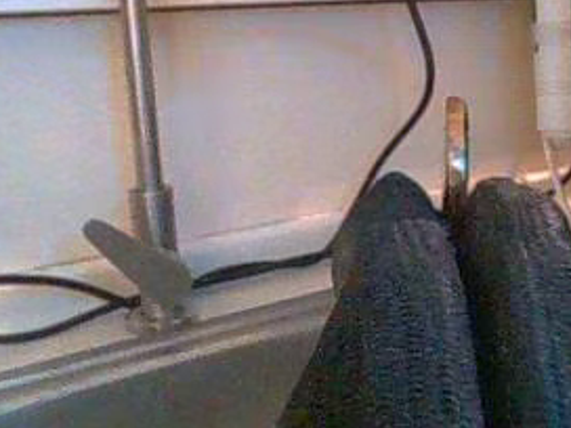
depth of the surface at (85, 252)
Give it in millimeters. Looks like 597 mm.
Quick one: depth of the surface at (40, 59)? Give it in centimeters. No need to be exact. Estimated at 56 cm.
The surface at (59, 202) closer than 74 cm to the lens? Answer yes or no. Yes.
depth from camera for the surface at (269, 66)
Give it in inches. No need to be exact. It's roughly 25 in from the lens.
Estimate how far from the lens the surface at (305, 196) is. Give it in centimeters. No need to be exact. 67 cm, roughly.
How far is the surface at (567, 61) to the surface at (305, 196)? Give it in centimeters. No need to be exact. It's about 23 cm.
